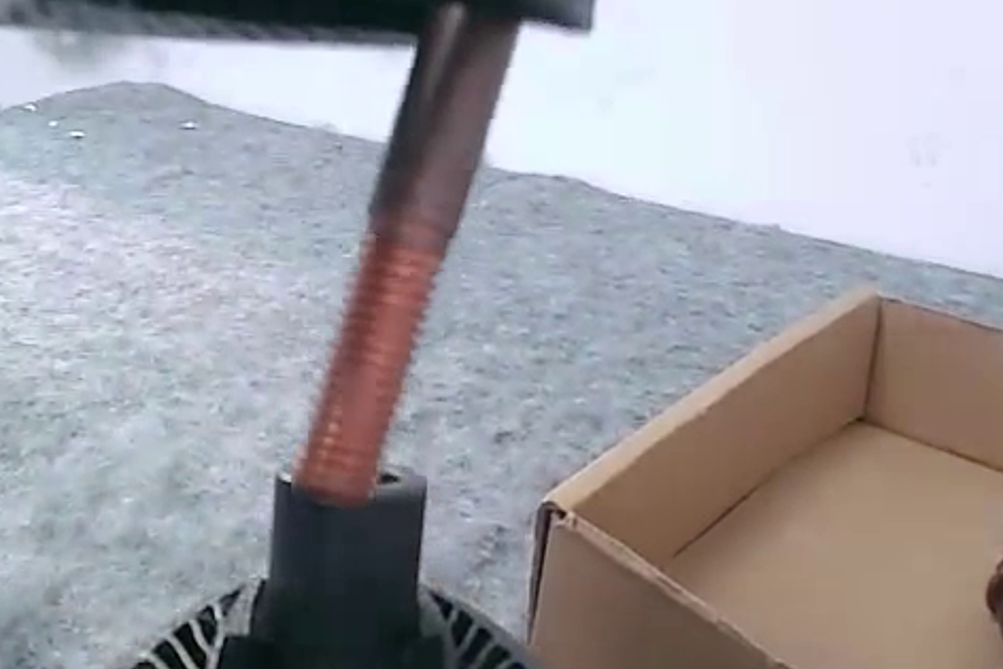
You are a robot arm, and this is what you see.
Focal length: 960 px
(1) distance from camera to the long copper hex-head bolt at (434,151)? A rough figure will do.
Solution: 9 centimetres
(2) Give me the longest visible dimension of the long copper hex-head bolt at (434,151). A rough figure will do.
Solution: 5 centimetres
